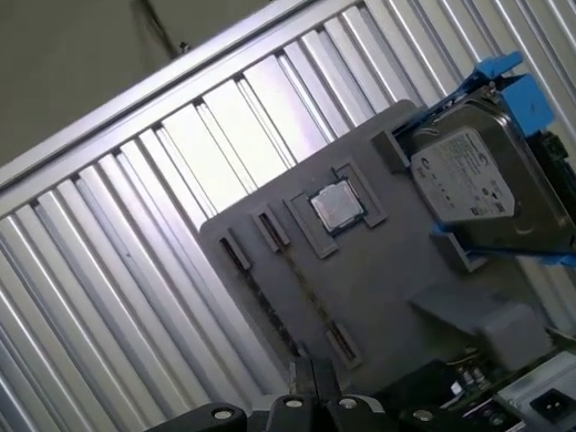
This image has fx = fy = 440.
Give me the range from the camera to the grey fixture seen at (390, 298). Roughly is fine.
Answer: 14 inches
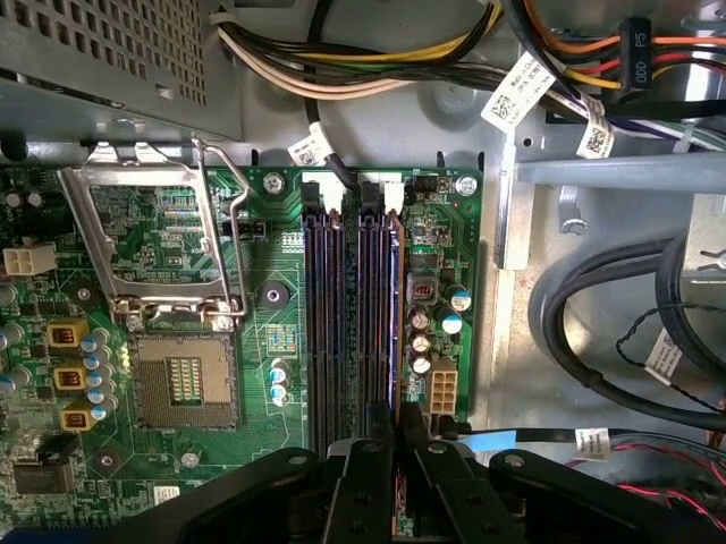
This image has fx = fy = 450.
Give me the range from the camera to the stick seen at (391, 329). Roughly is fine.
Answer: 7 inches
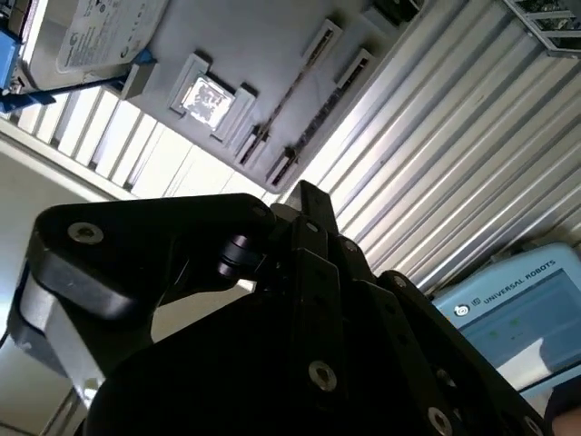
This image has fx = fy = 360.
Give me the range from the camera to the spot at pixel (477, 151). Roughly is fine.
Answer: 14 inches
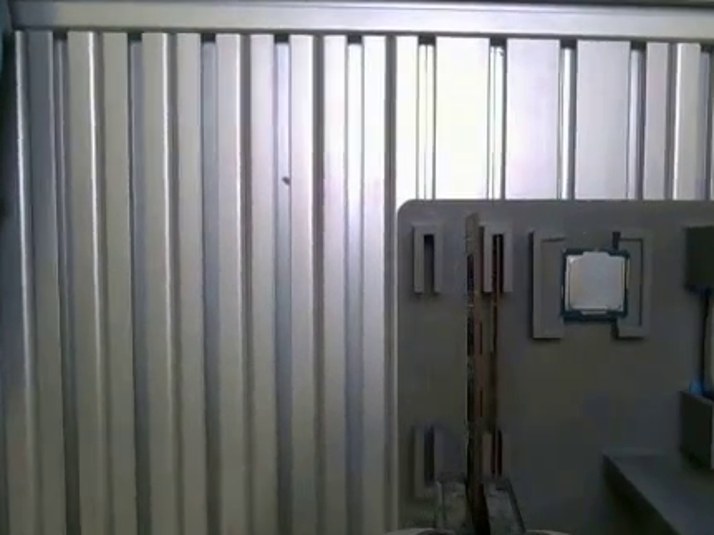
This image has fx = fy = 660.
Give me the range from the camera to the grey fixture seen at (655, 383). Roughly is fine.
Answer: 14 inches
